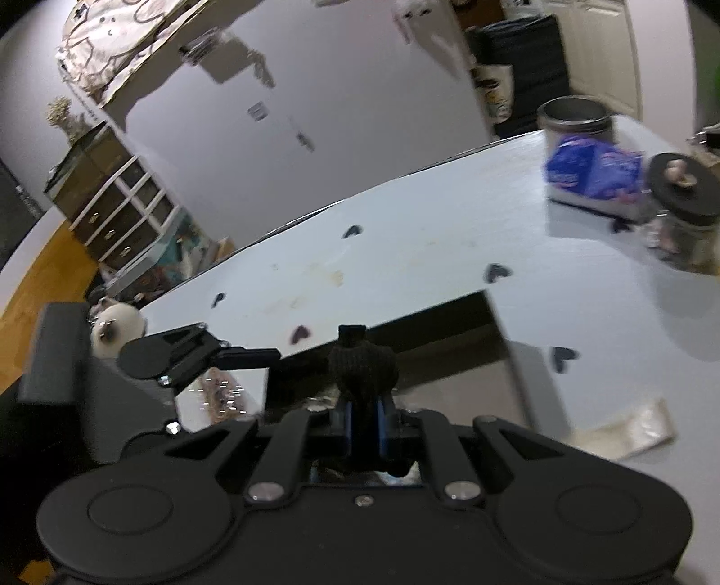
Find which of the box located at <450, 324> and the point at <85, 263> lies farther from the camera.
The point at <85, 263> is the more distant one.
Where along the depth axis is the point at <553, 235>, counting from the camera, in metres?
The camera is 0.318 m from the point at <553, 235>.
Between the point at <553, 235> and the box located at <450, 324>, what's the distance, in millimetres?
~175 mm
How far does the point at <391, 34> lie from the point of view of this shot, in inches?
28.9 in, roughly.
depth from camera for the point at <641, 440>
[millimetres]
171 mm, roughly.
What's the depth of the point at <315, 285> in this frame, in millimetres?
Estimated at 438 mm.
